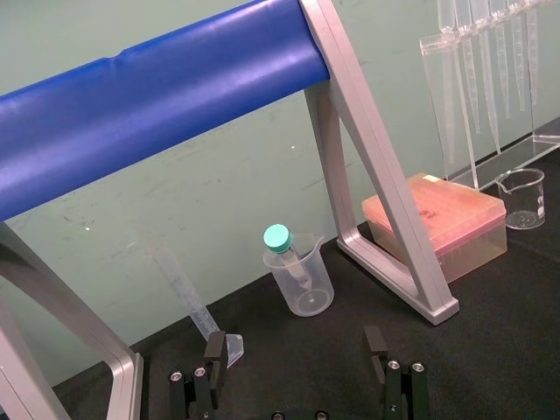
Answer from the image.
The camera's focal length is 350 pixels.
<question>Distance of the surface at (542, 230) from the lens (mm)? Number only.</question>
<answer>302</answer>
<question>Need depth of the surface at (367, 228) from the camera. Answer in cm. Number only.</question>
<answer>40.9</answer>
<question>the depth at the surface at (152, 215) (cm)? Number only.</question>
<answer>66.0</answer>
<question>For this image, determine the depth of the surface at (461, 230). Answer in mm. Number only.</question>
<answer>277</answer>
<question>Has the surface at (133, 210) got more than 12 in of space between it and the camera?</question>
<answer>yes</answer>
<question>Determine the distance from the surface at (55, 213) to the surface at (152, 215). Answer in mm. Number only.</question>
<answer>163</answer>
